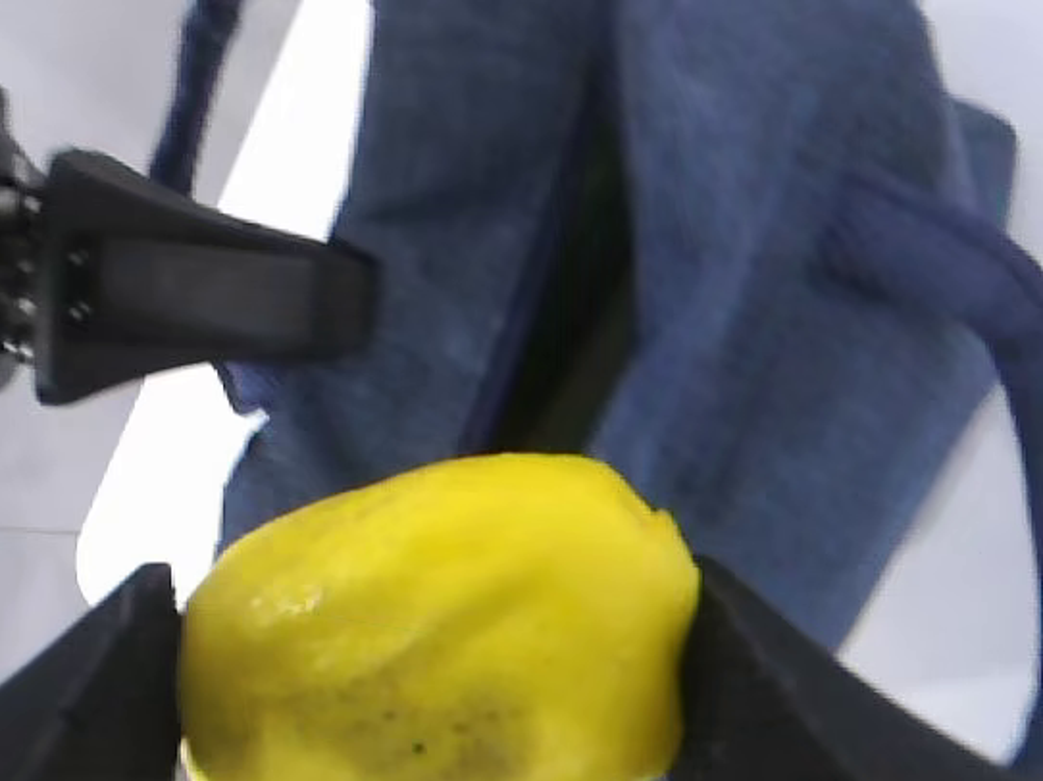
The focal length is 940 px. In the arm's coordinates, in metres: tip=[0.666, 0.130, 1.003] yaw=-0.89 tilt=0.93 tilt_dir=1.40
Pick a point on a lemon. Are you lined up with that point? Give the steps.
Lemon: at (439, 655)
Where the gripper would land if lowered straight down: (422, 624)
Offset right in the image ≈ 0.015 m
Offset up in the image ≈ -0.003 m
Image right, in the arm's axes = (cos(yaw), sin(yaw)) = (cos(-0.89), sin(-0.89)) = (0.629, -0.777)
Image up, in the arm's axes = (-sin(yaw), cos(yaw)) = (0.777, 0.629)
Move = offset right × image right + offset up × image up = 0.015 × (0.629, -0.777) + (-0.003) × (0.777, 0.629) = (0.007, -0.014) m
New position = tip + move = (0.666, 0.130) + (0.007, -0.014) = (0.673, 0.116) m
Length of the move = √(0.007² + (-0.014)²) = 0.016 m
Lined up (within 0.02 m)? 0.016 < 0.02, so yes
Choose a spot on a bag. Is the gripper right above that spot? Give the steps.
Bag: at (718, 287)
Where the gripper would land if lowered straight down: (422, 624)
Offset right in the image ≈ 0.016 m
Offset up in the image ≈ 0.061 m
Image right, in the arm's axes = (cos(yaw), sin(yaw)) = (cos(-0.89), sin(-0.89)) = (0.629, -0.777)
Image up, in the arm's axes = (-sin(yaw), cos(yaw)) = (0.777, 0.629)
Move = offset right × image right + offset up × image up = 0.016 × (0.629, -0.777) + 0.061 × (0.777, 0.629) = (0.057, 0.026) m
New position = tip + move = (0.666, 0.130) + (0.057, 0.026) = (0.723, 0.156) m
Length of the move = √(0.057² + 0.026²) = 0.063 m
Lined up (within 0.02 m)? 0.063 ≥ 0.02, so no
